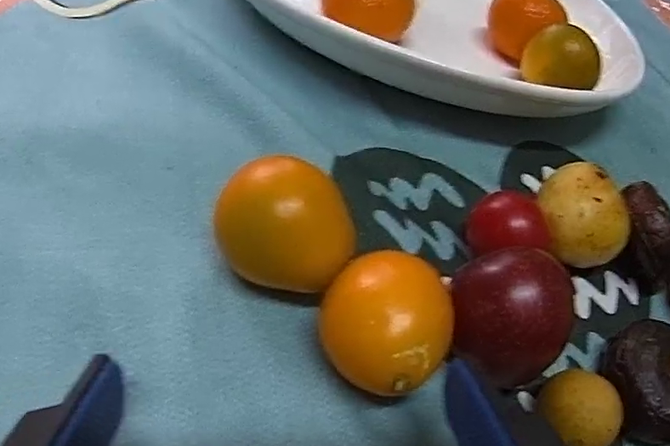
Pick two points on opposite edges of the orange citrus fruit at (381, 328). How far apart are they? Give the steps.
Actual size ~ 3.6 cm
Endpoints: (342, 375), (433, 268)
Apparent size = sqrt((433 - 342)**2 + (375 - 268)**2) = 140 px
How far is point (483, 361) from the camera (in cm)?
12.9
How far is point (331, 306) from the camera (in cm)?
12.9
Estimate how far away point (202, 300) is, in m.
0.149
